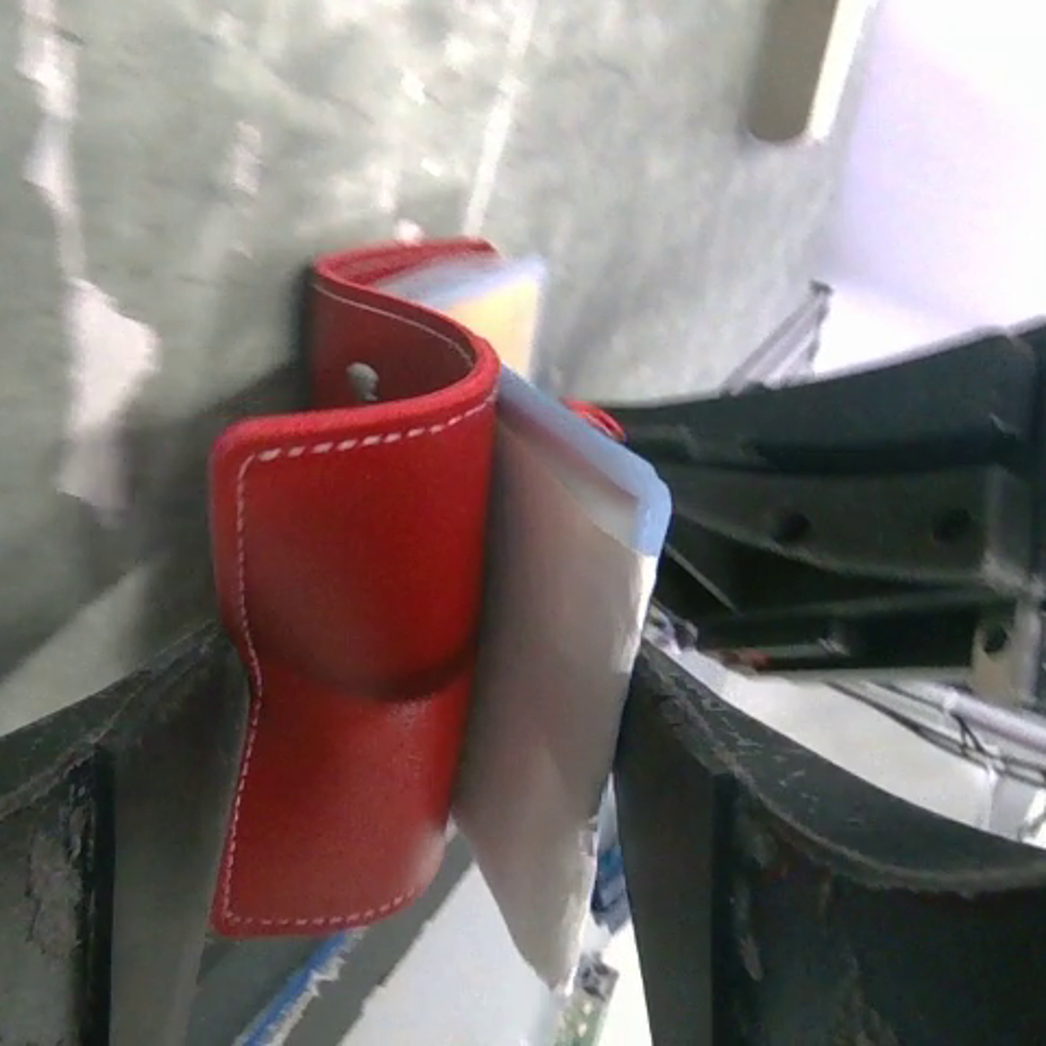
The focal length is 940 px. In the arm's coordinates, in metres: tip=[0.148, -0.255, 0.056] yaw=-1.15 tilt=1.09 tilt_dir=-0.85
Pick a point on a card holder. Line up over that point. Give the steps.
Card holder: at (347, 480)
Spot straight below the gripper: (425, 639)
Error right in the image ~ -0.009 m
Error up in the image ~ 0.033 m
Image right, in the arm's axes = (cos(yaw), sin(yaw)) = (cos(-1.15), sin(-1.15)) = (0.408, -0.913)
Image up, in the arm's axes = (-sin(yaw), cos(yaw)) = (0.913, 0.408)
Move = error right * image right + error up * image up = -0.009 * (0.408, -0.913) + 0.033 * (0.913, 0.408) = (0.026, 0.022) m
Target = tip + move = (0.148, -0.255) + (0.026, 0.022) = (0.174, -0.233) m
Length of the move = sqrt(0.026**2 + 0.022**2) = 0.034 m
Already lined up (within 0.02 m)? 0.034 >= 0.02, so no
